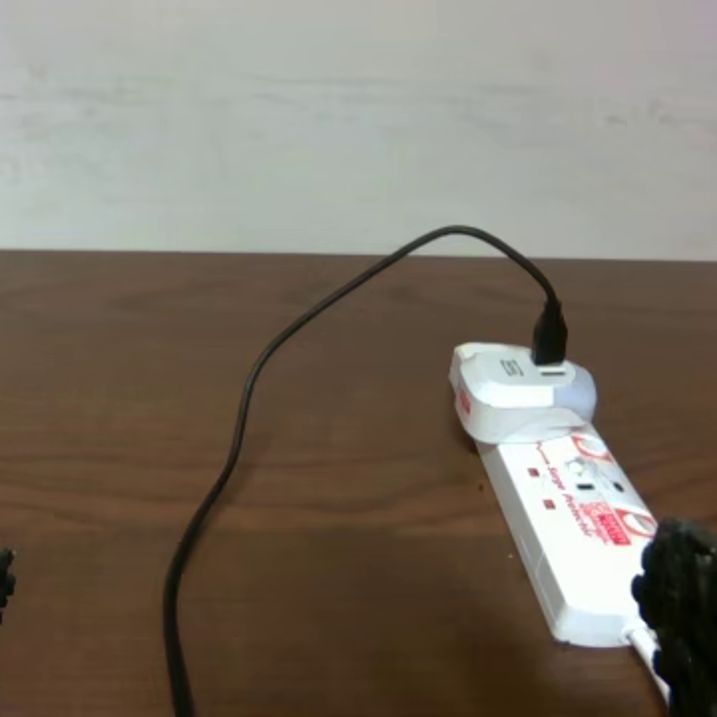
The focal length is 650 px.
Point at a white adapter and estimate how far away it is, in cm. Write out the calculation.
Location: (580, 520)
Edge pixels: (503, 344), (630, 641)
Span in the image = sqrt((630 - 503)**2 + (641 - 344)**2) = 323 px
Physical span ~ 15.7 cm
Distance from the camera = focal length * physical span / span in the image = 650 * 15.7 / 323 = 31.6 cm
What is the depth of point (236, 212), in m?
0.599
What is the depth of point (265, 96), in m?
0.547
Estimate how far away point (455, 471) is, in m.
0.362
